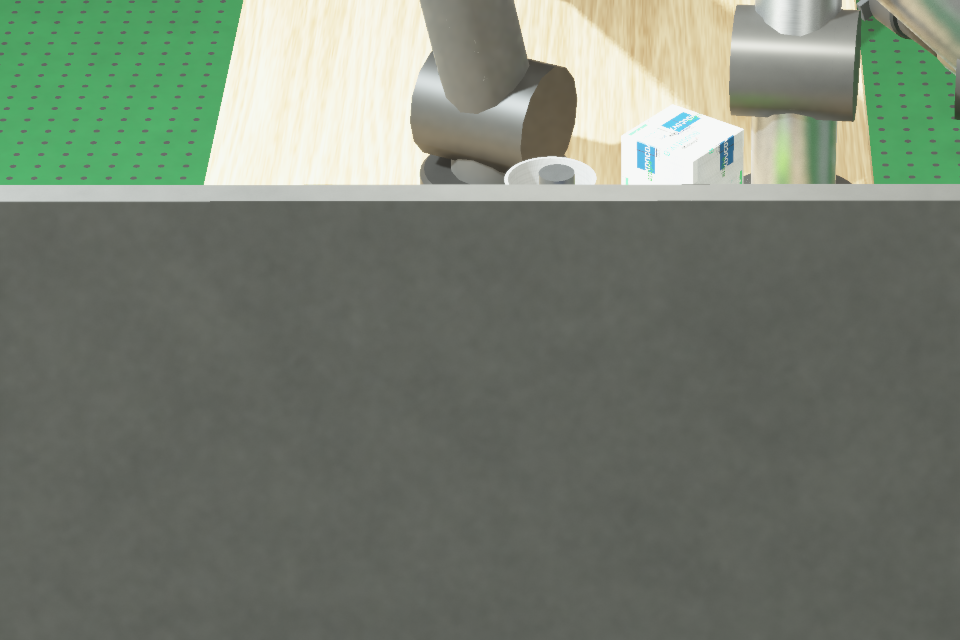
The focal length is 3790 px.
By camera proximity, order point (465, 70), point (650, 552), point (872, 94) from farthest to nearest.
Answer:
point (872, 94), point (465, 70), point (650, 552)

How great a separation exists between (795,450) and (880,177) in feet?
8.52

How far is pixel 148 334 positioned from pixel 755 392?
36.7cm

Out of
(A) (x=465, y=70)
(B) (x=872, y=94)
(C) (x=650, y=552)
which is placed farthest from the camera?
(B) (x=872, y=94)

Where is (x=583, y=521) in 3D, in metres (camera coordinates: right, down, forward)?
(0.064, 0.124, 2.340)

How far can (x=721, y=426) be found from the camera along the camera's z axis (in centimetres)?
230.0

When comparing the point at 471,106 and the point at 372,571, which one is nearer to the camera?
the point at 372,571

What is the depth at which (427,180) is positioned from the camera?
340.0 cm

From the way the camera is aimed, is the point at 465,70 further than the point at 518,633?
Yes

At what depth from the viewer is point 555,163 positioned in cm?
330.7

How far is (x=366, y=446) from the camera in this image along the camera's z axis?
2.32m

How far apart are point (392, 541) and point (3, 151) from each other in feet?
8.93

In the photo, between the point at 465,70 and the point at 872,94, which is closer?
the point at 465,70

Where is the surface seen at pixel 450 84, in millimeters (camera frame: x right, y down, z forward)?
(-26, -207, 3327)

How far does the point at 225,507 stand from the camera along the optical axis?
7.696ft

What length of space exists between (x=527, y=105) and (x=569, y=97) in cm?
7.9

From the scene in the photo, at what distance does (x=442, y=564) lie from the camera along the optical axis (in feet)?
7.75

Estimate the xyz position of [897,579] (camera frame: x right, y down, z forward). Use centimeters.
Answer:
(25.9, 16.1, 235.3)

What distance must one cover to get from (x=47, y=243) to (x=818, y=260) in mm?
457

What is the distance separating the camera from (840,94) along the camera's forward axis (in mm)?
3239

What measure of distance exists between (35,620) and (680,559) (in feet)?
1.34

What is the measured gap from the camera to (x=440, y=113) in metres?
3.36

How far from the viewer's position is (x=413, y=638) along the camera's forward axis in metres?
2.39
